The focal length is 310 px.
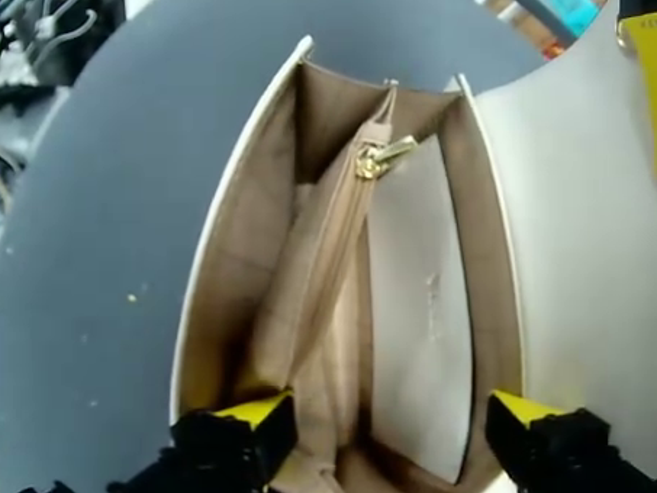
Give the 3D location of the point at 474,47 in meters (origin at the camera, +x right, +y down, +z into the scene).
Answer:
(0.188, -0.297, 0.339)

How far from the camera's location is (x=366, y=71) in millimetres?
258

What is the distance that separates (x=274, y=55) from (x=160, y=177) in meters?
0.14

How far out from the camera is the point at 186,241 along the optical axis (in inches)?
7.13

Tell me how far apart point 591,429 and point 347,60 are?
1.021 feet

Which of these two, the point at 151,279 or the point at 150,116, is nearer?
the point at 151,279

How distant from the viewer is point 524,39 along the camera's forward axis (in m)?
0.43

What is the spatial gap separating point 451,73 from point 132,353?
1.304 feet

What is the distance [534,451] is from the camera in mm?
55

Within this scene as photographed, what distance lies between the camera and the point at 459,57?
31.6 cm

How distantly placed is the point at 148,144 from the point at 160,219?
0.06 metres

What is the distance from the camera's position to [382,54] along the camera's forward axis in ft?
0.89

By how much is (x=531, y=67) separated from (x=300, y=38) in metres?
0.42

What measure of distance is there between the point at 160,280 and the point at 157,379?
0.06 m

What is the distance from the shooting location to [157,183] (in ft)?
0.60

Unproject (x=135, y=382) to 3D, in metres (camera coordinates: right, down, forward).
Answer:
(-0.124, 0.076, 0.150)

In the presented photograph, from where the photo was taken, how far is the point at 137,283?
166 millimetres

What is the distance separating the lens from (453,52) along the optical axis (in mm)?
314

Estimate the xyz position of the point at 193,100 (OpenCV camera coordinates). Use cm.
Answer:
(-10.8, -11.2, 20.3)
